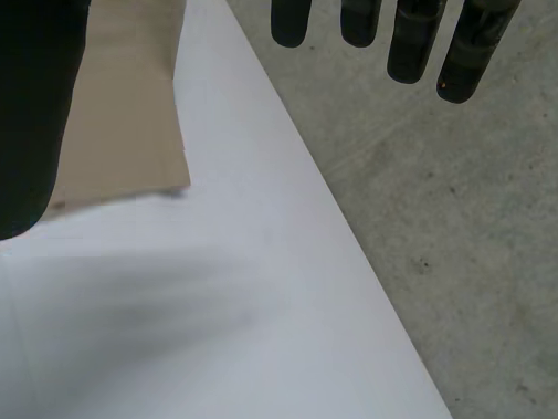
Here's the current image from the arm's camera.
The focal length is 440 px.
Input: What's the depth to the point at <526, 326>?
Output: 580 mm
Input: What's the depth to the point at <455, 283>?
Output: 629 mm
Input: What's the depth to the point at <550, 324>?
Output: 566 mm
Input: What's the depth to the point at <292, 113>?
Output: 786 mm
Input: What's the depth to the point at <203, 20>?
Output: 733 mm
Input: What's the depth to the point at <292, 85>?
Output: 788 mm
